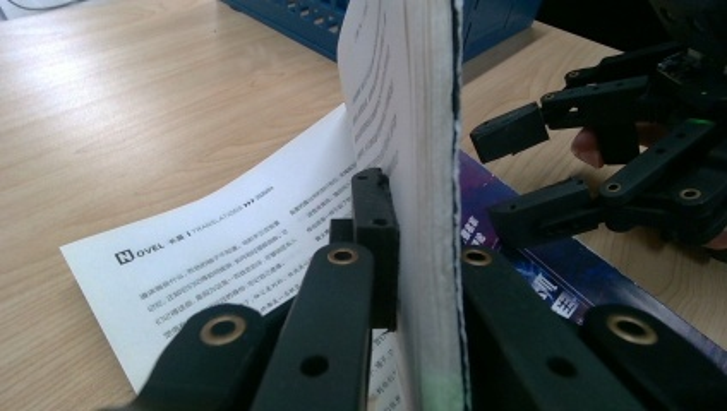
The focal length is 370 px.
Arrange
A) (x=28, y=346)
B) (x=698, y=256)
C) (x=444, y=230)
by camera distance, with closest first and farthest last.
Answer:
(x=444, y=230), (x=28, y=346), (x=698, y=256)

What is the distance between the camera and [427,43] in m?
0.062

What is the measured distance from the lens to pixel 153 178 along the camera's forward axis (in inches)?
8.32

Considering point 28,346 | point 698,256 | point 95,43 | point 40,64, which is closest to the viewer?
point 28,346

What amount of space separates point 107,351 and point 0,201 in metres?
0.113

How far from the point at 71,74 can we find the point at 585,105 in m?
0.345

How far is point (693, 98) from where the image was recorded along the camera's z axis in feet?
0.483

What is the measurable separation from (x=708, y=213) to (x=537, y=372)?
13.1 centimetres

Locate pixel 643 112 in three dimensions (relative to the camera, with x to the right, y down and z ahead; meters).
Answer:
(0.134, -0.045, 0.176)

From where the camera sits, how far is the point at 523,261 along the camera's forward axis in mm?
184

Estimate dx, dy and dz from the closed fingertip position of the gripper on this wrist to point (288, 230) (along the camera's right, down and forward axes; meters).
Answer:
(-0.049, 0.005, 0.081)

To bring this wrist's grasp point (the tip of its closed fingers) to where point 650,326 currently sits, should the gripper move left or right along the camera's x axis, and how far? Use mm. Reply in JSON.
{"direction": "right", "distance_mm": 36}

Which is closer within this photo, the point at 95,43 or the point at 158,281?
the point at 158,281

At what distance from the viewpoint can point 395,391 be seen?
0.144 metres

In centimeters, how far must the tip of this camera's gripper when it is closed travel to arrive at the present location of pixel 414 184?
4.4

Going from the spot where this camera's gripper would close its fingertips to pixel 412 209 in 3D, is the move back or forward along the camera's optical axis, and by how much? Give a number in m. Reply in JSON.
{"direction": "back", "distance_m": 0.041}

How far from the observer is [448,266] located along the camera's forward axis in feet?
0.215

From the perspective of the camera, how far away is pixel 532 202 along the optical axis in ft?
0.512

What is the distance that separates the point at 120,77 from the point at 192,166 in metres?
0.122

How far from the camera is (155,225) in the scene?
188 millimetres

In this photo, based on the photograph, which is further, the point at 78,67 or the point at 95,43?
the point at 95,43

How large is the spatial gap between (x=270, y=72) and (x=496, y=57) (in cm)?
21.8

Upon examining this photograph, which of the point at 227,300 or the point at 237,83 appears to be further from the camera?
the point at 237,83

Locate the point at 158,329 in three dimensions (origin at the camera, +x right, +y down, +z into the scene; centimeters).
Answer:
(-8.5, 5.2, 15.4)

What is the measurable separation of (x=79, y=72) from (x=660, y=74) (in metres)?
0.366

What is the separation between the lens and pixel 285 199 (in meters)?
0.207

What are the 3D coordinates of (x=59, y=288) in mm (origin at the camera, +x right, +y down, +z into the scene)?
(-134, 36, 162)
